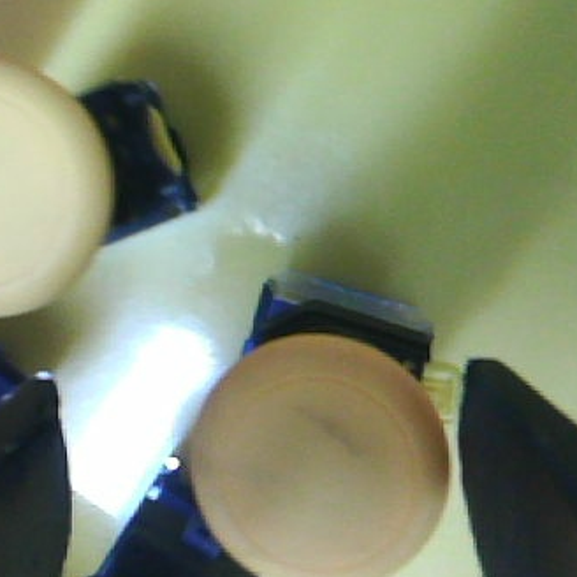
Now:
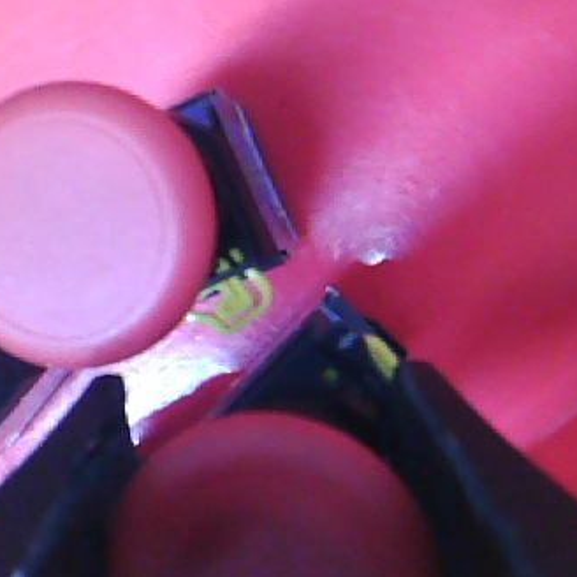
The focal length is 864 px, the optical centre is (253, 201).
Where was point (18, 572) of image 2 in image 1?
on the gripper
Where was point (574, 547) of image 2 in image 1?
on the gripper
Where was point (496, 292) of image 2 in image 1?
out of view
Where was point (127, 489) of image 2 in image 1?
on the gripper
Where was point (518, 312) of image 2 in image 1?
out of view
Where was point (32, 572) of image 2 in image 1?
on the gripper
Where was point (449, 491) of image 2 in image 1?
on the gripper
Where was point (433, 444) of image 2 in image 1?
on the gripper
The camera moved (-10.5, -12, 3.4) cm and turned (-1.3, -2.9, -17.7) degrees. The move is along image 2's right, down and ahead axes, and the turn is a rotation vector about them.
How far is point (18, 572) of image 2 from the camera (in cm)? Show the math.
In image 1: it moves with the camera, so can't triangulate
Estimated depth ≈ 7.0 cm
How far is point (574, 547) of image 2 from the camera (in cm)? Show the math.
In image 1: it moves with the camera, so can't triangulate
Estimated depth ≈ 7.1 cm
